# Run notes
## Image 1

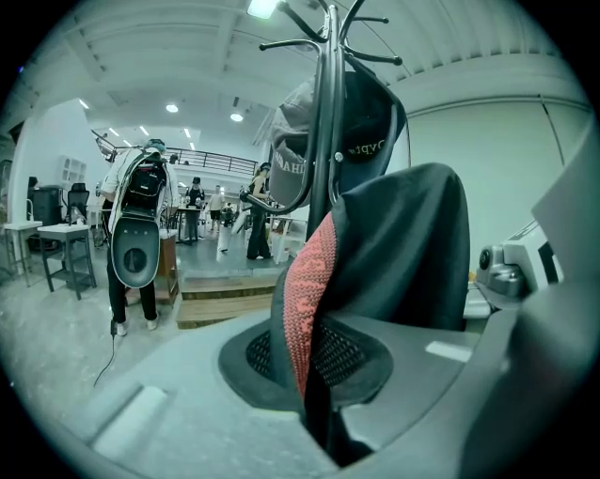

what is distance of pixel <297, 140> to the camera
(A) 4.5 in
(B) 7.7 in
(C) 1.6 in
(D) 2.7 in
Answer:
B
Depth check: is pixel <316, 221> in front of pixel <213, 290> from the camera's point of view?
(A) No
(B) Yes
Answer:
B
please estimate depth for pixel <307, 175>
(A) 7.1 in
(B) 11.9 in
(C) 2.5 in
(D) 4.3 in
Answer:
A
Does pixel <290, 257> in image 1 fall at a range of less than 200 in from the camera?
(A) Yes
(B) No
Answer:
A
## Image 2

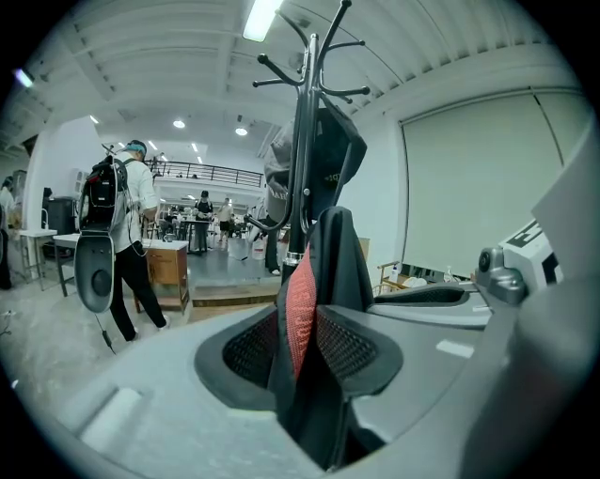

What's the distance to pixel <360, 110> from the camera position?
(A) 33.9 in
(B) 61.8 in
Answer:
B
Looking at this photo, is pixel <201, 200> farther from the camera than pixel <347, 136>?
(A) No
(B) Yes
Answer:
B
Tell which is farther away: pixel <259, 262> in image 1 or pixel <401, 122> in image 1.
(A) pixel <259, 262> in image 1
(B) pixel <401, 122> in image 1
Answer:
A
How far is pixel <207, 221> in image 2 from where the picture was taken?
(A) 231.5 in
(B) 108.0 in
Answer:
B
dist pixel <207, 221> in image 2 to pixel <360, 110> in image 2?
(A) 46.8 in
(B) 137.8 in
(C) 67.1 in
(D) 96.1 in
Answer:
B
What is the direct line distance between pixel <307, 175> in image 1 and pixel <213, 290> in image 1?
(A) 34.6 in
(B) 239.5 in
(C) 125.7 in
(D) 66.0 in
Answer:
D
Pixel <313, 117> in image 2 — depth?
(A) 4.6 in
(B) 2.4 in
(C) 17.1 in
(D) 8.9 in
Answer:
D
